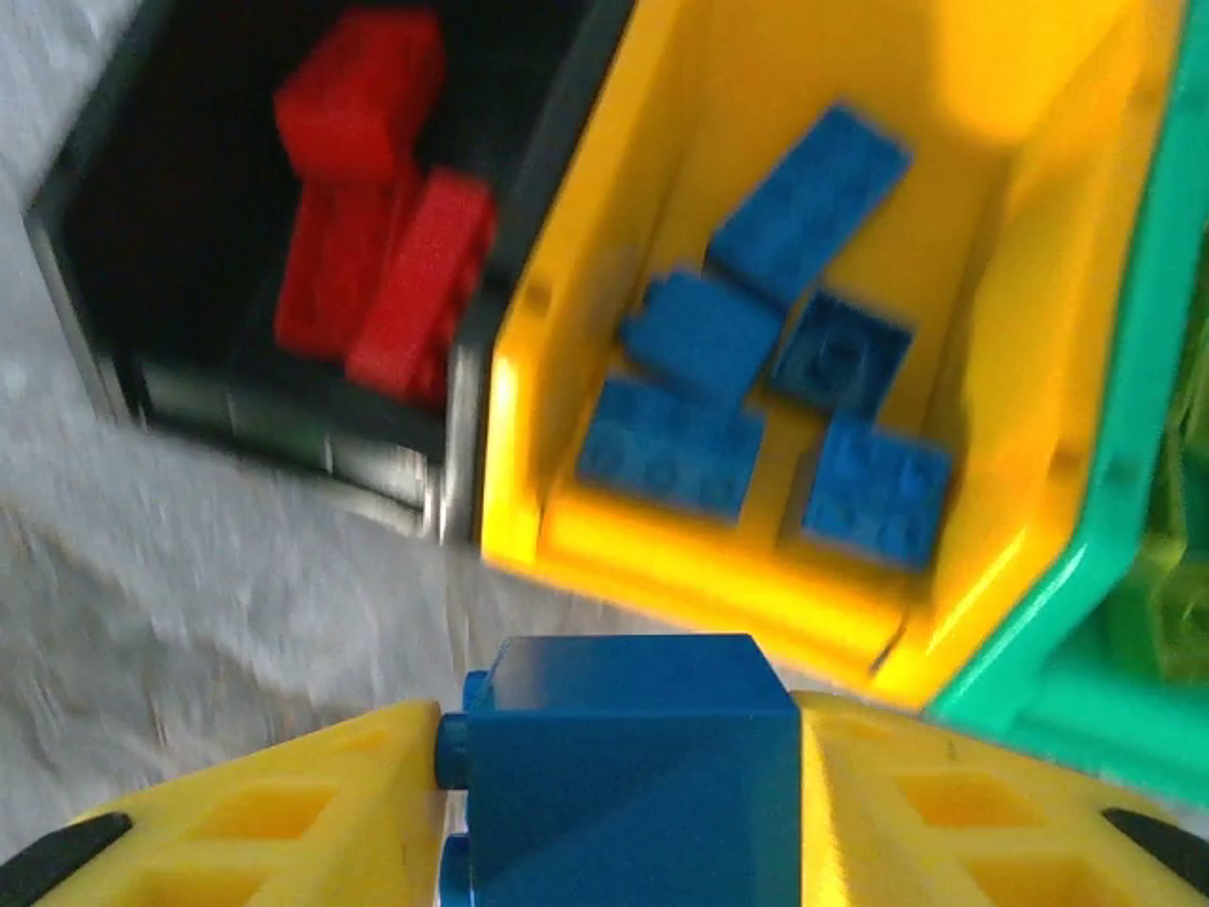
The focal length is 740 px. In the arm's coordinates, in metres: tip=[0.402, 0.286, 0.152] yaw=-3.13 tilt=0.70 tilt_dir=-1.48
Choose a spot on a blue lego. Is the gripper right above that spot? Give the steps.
Blue lego: pixel (624, 756)
Going straight down, the gripper lands at: (615, 733)
Offset right in the picture ~ 0.002 m
Offset up in the picture ~ 0.000 m
Picture right, in the arm's axes = (cos(yaw), sin(yaw)) = (cos(-3.13), sin(-3.13)) = (-1.000, -0.012)
Picture up, in the arm's axes = (-sin(yaw), cos(yaw)) = (0.012, -1.000)
Move = offset right * picture right + offset up * picture up = 0.002 * (-1.000, -0.012) + 0.000 * (0.012, -1.000) = (-0.002, 0.000) m
Goal = tip + move = (0.402, 0.286) + (-0.002, 0.000) = (0.400, 0.286) m
Length of the move = sqrt((-0.002)**2 + 0.000**2) = 0.002 m
Lined up (within 0.02 m)? 0.002 < 0.02, so yes
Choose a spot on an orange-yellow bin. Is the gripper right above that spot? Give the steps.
Orange-yellow bin: pixel (699, 567)
Going straight down, the gripper lands at: (615, 733)
Offset right in the picture ~ 0.015 m
Offset up in the picture ~ 0.030 m
Picture right, in the arm's axes = (cos(yaw), sin(yaw)) = (cos(-3.13), sin(-3.13)) = (-1.000, -0.012)
Picture up, in the arm's axes = (-sin(yaw), cos(yaw)) = (0.012, -1.000)
Move = offset right * picture right + offset up * picture up = 0.015 * (-1.000, -0.012) + 0.030 * (0.012, -1.000) = (-0.015, -0.030) m
Goal = tip + move = (0.402, 0.286) + (-0.015, -0.030) = (0.387, 0.256) m
Length of the move = sqrt((-0.015)**2 + (-0.030)**2) = 0.034 m
Lined up (within 0.02 m)? 0.034 >= 0.02, so no
